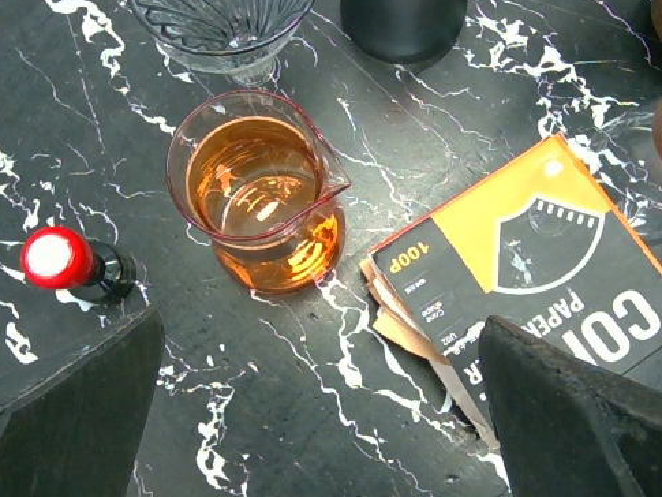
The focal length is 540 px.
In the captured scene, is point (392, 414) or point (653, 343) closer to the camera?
point (653, 343)

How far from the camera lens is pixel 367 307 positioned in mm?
354

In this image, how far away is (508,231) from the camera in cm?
30.5

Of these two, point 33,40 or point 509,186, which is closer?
point 509,186

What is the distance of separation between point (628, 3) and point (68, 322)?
45.8 centimetres

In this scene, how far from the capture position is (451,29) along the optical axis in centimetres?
37.2

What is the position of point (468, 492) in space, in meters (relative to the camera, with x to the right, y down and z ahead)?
(0.086, 0.152, 0.330)

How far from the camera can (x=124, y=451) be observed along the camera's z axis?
12.1cm

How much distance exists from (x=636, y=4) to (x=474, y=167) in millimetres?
175

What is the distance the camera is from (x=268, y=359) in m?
0.350

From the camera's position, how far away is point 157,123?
15.17 inches

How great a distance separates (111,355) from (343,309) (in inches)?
9.74

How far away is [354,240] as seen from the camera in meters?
0.363

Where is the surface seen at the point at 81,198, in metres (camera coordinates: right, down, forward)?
(-0.177, -0.035, 0.376)

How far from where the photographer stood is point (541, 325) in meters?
0.295

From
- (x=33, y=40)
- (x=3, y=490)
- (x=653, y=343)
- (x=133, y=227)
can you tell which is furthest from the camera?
(x=33, y=40)

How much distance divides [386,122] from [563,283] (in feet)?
0.533

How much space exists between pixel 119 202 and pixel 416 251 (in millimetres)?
212

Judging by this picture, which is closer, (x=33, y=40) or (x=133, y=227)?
(x=133, y=227)

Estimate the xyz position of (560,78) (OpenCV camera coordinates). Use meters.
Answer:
(0.163, -0.121, 0.383)

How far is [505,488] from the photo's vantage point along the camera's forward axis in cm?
33.0

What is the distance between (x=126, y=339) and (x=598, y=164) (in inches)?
13.65

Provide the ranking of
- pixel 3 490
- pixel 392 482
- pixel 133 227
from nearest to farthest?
pixel 3 490, pixel 392 482, pixel 133 227
